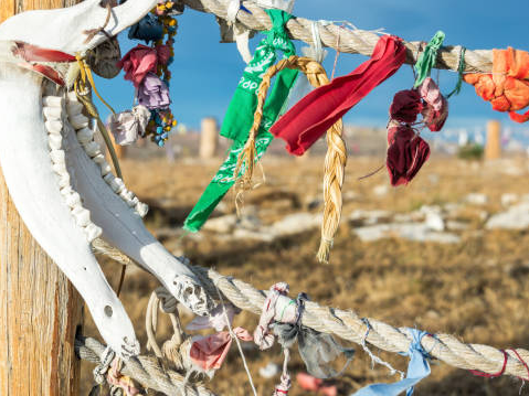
Could you tell me how far apart the tan braided cord near (x=330, y=157) and the dark red cloth near (x=337, y=97) really are? No need to be exact.

68 mm.

how far is it the green fabric knot near (x=427, y=57) to the gray cloth bundle near (x=313, y=346)
No need to be exact.

343 mm.

What depth does the camera see the tan braided cord near (x=330, y=157) at? No need to be exact.

816 mm.

please estimate depth for the dark red cloth near (x=337, y=97)
No need to be exact.

790 mm.

